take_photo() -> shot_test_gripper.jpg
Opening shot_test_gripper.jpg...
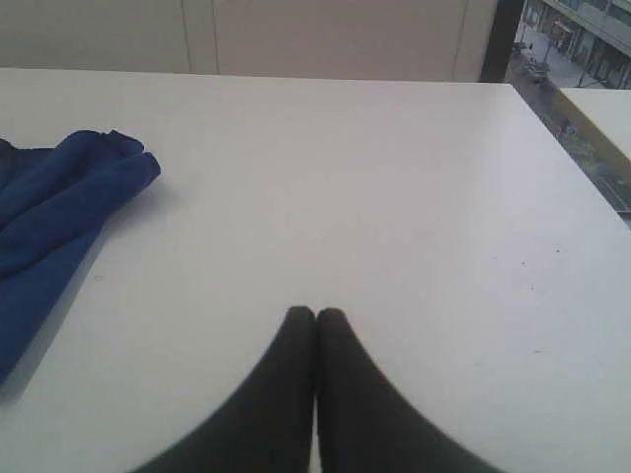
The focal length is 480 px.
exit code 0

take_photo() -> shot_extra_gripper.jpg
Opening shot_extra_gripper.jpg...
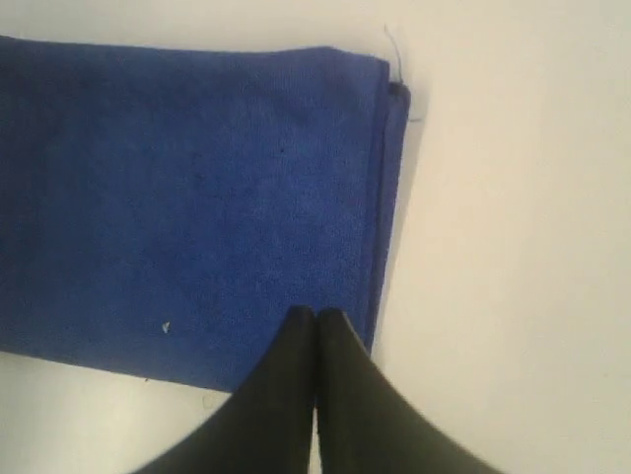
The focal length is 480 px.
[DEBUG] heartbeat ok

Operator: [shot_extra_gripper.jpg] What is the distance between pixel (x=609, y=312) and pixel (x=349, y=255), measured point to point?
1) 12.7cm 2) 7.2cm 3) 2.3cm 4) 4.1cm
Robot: 1
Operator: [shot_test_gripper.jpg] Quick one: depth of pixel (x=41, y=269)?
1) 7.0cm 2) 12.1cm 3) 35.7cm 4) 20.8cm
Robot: 3
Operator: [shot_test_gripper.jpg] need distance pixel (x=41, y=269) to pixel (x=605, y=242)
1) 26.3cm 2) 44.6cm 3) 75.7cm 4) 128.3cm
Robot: 2
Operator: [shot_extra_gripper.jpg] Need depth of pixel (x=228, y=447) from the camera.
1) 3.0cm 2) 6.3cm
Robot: 2
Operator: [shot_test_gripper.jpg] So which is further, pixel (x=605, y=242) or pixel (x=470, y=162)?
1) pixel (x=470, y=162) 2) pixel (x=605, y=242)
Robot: 1
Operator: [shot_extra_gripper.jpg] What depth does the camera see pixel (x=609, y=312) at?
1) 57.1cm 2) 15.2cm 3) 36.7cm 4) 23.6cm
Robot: 4
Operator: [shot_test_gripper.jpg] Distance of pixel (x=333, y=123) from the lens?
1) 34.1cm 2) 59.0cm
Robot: 2
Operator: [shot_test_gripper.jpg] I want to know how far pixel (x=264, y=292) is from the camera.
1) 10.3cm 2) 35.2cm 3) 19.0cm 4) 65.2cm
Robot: 2
